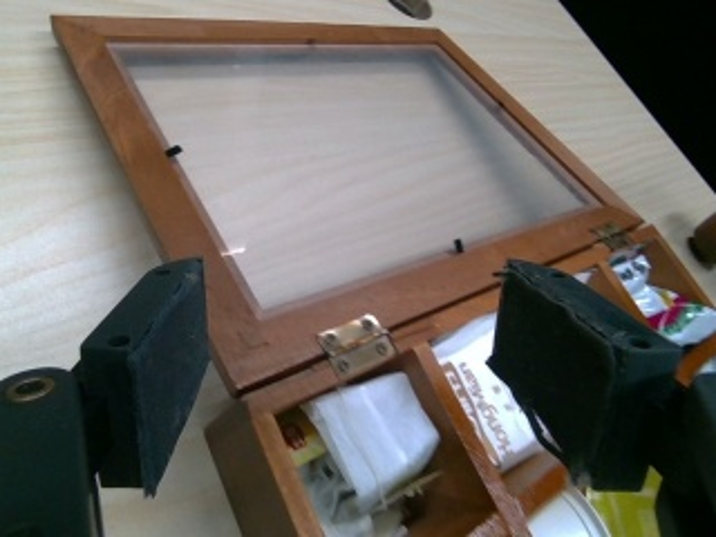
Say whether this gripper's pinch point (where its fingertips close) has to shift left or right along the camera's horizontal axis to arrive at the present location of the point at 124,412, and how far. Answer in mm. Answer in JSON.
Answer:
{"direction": "left", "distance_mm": 31}

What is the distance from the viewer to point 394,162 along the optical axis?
0.290 metres

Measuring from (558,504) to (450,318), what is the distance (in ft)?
0.244

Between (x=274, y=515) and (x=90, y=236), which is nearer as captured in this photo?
(x=274, y=515)

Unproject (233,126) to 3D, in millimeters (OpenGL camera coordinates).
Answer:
(-64, 73, -244)

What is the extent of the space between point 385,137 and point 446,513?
21.0cm

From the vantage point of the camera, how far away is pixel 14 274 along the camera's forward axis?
6.39 inches

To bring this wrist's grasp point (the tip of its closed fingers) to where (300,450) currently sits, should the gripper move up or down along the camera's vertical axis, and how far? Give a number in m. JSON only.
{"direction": "down", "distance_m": 0.049}

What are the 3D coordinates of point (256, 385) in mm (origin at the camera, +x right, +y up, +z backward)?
(-30, -34, -138)

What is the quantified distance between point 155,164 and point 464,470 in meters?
0.151

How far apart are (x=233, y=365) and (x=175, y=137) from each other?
5.28 inches

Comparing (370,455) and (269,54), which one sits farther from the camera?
(269,54)

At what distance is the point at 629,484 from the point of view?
76 mm

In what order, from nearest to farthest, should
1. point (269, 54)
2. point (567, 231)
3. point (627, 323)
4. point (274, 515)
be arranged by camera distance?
1. point (627, 323)
2. point (274, 515)
3. point (567, 231)
4. point (269, 54)

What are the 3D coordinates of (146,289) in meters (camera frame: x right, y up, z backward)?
(-0.035, -0.004, -0.078)

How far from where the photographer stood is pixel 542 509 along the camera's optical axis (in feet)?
0.576

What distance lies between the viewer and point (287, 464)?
0.129m

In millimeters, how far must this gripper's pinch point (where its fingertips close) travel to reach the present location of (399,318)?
61

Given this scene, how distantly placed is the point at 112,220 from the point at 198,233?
0.175 ft

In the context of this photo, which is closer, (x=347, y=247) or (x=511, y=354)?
(x=511, y=354)

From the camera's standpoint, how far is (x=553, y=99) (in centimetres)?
42.9

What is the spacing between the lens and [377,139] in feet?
0.958

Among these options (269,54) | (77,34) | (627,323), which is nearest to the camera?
(627,323)

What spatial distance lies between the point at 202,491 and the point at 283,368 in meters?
0.059

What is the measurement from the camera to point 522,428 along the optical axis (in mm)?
193

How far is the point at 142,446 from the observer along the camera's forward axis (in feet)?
0.218

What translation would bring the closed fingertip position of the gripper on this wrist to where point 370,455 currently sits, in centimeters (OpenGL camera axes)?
(0.4, -4.8, -3.2)
